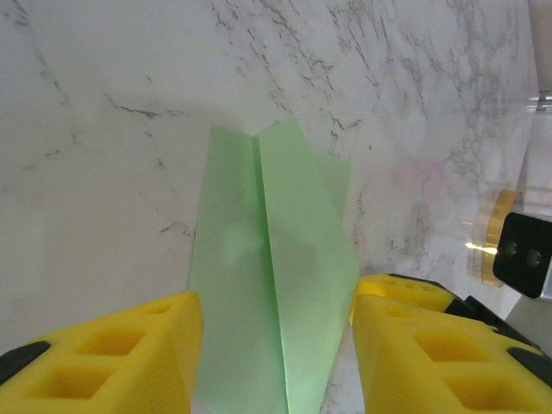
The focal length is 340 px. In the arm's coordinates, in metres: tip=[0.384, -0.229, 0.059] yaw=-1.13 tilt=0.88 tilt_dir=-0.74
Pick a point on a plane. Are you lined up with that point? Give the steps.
Plane: pixel (276, 276)
Going straight down, the gripper lands at: (185, 265)
Error right in the picture ~ 0.047 m
Error up in the picture ~ -0.019 m
Picture right, in the arm's axes = (cos(yaw), sin(yaw)) = (cos(-1.13), sin(-1.13)) = (0.427, -0.904)
Picture up, in the arm's axes = (-sin(yaw), cos(yaw)) = (0.904, 0.427)
Move = error right * picture right + error up * picture up = 0.047 * (0.427, -0.904) + (-0.019) * (0.904, 0.427) = (0.003, -0.051) m
Target = tip + move = (0.384, -0.229) + (0.003, -0.051) = (0.387, -0.280) m
Distance to move = sqrt(0.003**2 + (-0.051)**2) = 0.051 m
Lined up (within 0.02 m)? 0.051 >= 0.02, so no
